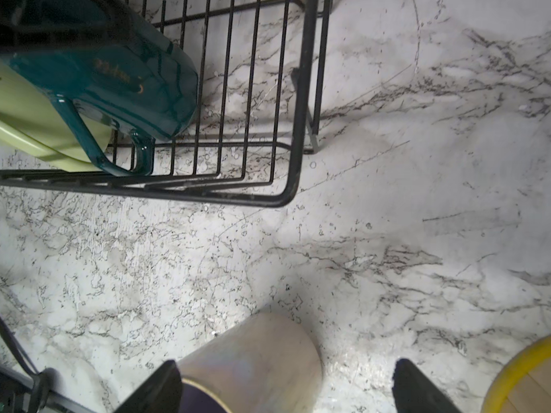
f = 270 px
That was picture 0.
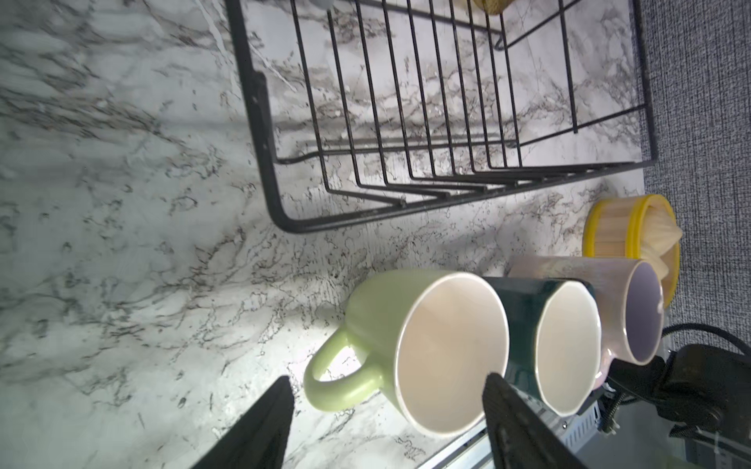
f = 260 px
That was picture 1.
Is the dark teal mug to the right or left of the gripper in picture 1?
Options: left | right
right

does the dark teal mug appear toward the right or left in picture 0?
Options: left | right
left

